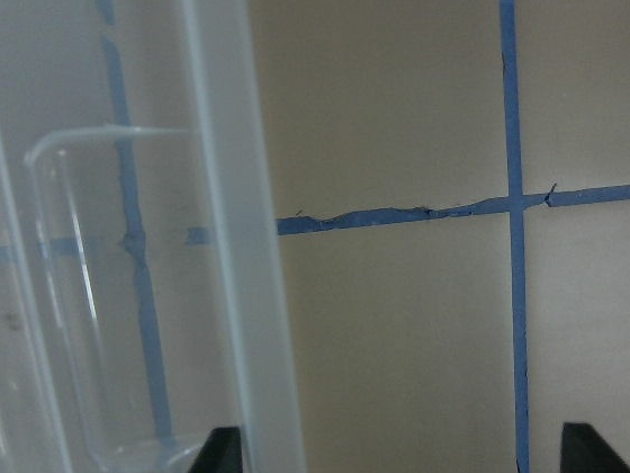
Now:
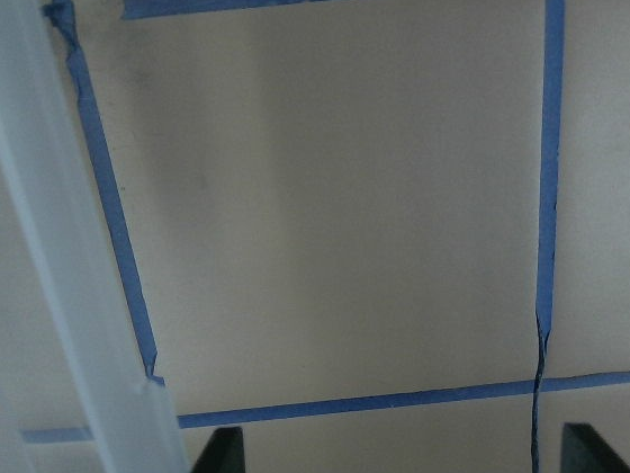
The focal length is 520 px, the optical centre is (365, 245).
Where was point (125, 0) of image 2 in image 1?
[189, 230]
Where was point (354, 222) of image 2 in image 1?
[368, 396]
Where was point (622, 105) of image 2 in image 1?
[569, 295]
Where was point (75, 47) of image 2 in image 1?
[142, 267]
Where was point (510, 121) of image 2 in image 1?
[488, 310]
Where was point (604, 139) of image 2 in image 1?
[558, 320]
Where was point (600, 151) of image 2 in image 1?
[556, 329]
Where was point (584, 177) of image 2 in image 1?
[546, 349]
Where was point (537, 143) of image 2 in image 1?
[509, 326]
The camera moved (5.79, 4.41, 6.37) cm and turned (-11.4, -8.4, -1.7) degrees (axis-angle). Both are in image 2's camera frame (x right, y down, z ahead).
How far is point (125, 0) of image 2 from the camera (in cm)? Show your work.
In image 1: (189, 230)
Lens distortion: small
Without the rotation = (189, 230) rotated by (11.4, 8.4, 1.7) degrees = (269, 123)
Shift in x = 269 - 125 = 144 px
Pixels from centre = 269 - 365 = -96 px
Depth = (focal length × move right - pixels from centre × move ahead) / shift = (520 × 5.79 - (-96) × 6.37) / 144 = (3010.8 - (-611.52)) / 144 = 3622.32 / 144 = 25.2 cm
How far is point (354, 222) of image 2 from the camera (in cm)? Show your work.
In image 1: (368, 396)
Lens distortion: small
Without the rotation = (368, 396) rotated by (11.4, 8.4, 1.7) degrees = (441, 291)
Shift in x = 441 - 354 = 87 px
Pixels from centre = 441 - 365 = 76 px
Depth = (focal length × move right - pixels from centre × move ahead) / shift = (520 × 5.79 - 76 × 6.37) / 87 = (3010.8 - 484.12) / 87 = 2526.68 / 87 = 29.0 cm
